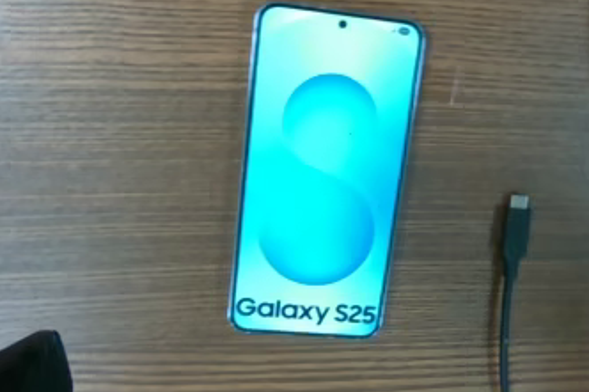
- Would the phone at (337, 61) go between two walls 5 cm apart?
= no
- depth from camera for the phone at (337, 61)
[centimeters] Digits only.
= 24.1
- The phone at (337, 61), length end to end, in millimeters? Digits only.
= 143
